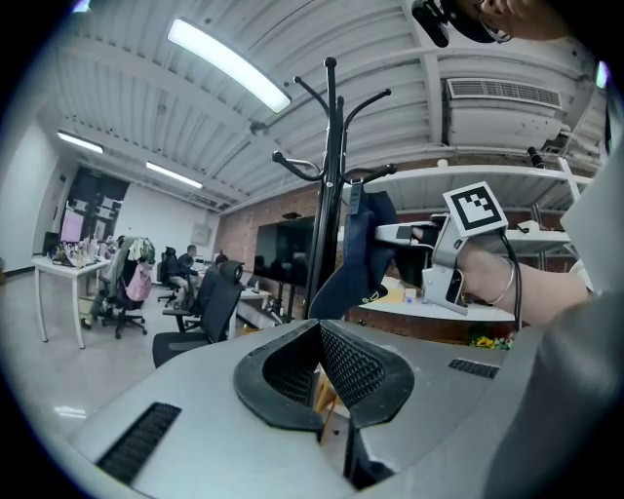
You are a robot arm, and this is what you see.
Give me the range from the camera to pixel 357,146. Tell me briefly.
Roughly 174 centimeters from the viewpoint.
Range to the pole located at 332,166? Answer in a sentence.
Its depth is about 29 centimeters.
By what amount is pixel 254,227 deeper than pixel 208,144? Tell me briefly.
Roughly 108 centimeters.
